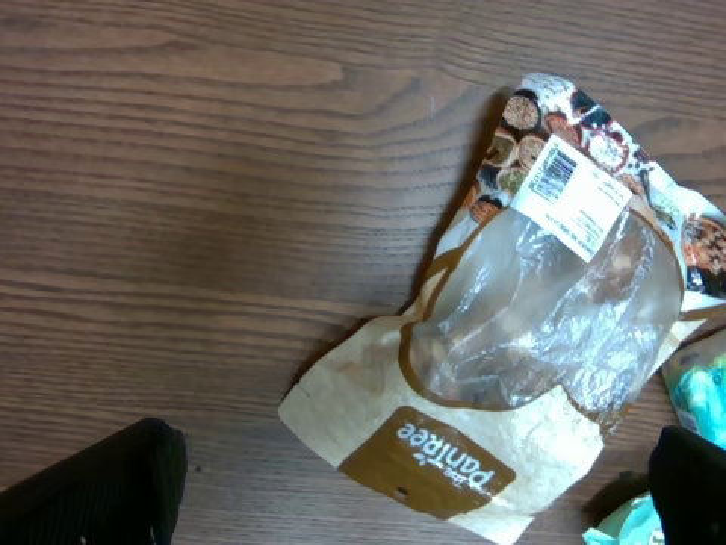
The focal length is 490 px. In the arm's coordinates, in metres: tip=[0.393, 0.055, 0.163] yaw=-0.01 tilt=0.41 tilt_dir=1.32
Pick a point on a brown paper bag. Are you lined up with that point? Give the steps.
Brown paper bag: pixel (427, 445)
Going straight down, the gripper lands at: (380, 325)
Error right in the image ~ 0.022 m
Error up in the image ~ -0.055 m
Image right, in the arm's axes = (cos(yaw), sin(yaw)) = (cos(-0.01), sin(-0.01)) = (1.000, -0.010)
Image up, in the arm's axes = (-sin(yaw), cos(yaw)) = (0.010, 1.000)
Move = error right * image right + error up * image up = 0.022 * (1.000, -0.010) + (-0.055) * (0.010, 1.000) = (0.021, -0.055) m
Target = tip + move = (0.393, 0.055) + (0.021, -0.055) = (0.414, 0.000) m
Length of the move = sqrt(0.021**2 + (-0.055)**2) = 0.059 m
Lined up (within 0.02 m)? 0.059 >= 0.02, so no
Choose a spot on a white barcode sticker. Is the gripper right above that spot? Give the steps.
White barcode sticker: pixel (570, 191)
Going straight down, the gripper lands at: (380, 325)
Error right in the image ~ 0.084 m
Error up in the image ~ 0.064 m
Image right, in the arm's axes = (cos(yaw), sin(yaw)) = (cos(-0.01), sin(-0.01)) = (1.000, -0.010)
Image up, in the arm's axes = (-sin(yaw), cos(yaw)) = (0.010, 1.000)
Move = error right * image right + error up * image up = 0.084 * (1.000, -0.010) + 0.064 * (0.010, 1.000) = (0.085, 0.063) m
Target = tip + move = (0.393, 0.055) + (0.085, 0.063) = (0.478, 0.118) m
Length of the move = sqrt(0.085**2 + 0.063**2) = 0.106 m
Lined up (within 0.02 m)? 0.106 >= 0.02, so no
